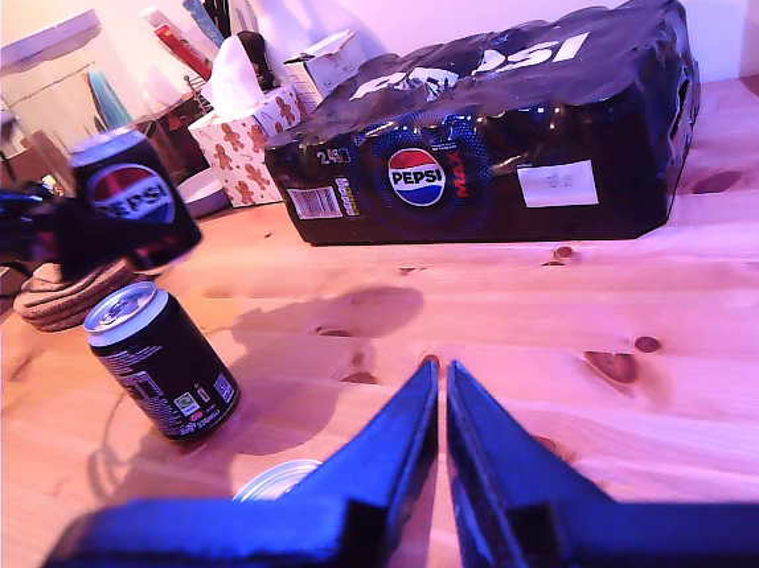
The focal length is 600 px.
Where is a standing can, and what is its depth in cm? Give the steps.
Position in the image: (160, 359)
Opposite edges: (109, 294), (217, 428)
Apparent size = √((217 - 109)² + (428 - 294)²) = 172 px
Physical size ≈ 12.8 cm
Depth = focal length × physical size / apparent size = 600 × 12.8 / 172 = 44.7 cm
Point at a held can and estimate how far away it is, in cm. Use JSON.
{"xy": [132, 198], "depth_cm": 47.3}
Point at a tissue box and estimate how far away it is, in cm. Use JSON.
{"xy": [242, 119], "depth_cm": 73.8}
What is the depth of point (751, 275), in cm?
40.4
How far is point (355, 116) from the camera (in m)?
0.596
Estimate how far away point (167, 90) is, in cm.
96.3
